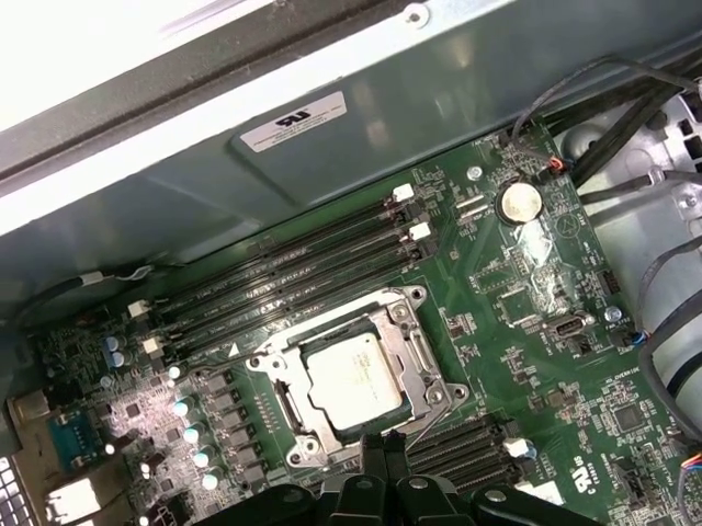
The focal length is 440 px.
A gripper closing on the cpu at pixel (353, 378) needs an opening of about 4.3 centimeters.
The distance from the camera to the cover at pixel (430, 367) is 22.0 centimeters.
The cpu at pixel (353, 378) sits 22.1 centimeters from the camera.
